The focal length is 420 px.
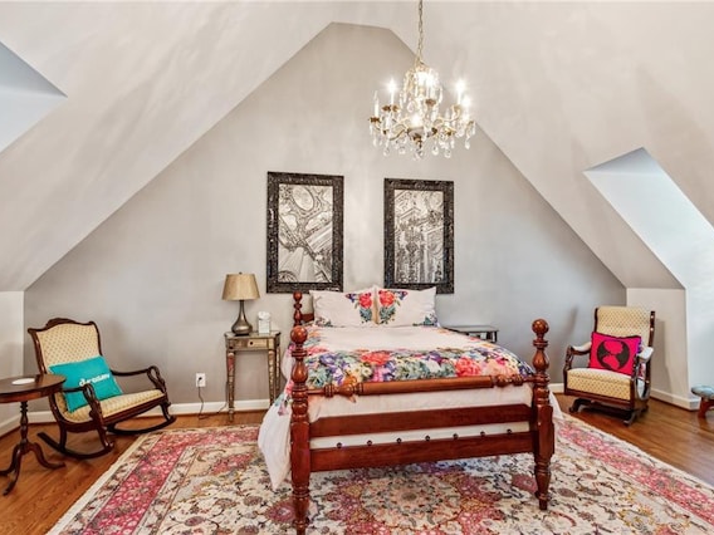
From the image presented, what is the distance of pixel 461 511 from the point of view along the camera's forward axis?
89.9 inches

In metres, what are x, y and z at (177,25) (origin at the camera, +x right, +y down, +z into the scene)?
(-1.08, -1.47, 2.59)

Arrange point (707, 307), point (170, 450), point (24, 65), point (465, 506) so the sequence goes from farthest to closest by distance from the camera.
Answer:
point (707, 307)
point (170, 450)
point (465, 506)
point (24, 65)

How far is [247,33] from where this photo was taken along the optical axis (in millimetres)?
3321

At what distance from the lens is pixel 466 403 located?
2357mm

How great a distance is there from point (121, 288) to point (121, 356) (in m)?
0.63

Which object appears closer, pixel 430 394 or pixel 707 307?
pixel 430 394

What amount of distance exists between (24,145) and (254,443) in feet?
7.97

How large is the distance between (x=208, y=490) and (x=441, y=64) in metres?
4.22

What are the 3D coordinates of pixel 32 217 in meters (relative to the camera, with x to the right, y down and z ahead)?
(-2.23, -0.34, 2.97)

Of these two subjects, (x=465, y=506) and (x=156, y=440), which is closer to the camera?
(x=465, y=506)

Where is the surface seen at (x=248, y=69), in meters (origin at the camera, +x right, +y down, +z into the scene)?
(-0.97, -1.78, 3.81)

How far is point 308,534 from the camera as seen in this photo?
2.12 m

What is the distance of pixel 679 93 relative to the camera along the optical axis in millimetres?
2608

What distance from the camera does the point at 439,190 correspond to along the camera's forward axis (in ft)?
14.8

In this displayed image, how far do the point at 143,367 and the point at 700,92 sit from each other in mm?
4796

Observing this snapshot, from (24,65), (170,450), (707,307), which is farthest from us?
(707,307)

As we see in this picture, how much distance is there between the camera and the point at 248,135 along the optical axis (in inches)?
166

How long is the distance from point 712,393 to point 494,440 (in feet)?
8.88

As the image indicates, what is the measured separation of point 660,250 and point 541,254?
1.11m

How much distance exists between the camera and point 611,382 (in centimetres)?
372

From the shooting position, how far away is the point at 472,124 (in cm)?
282

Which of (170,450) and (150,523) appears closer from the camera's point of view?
(150,523)
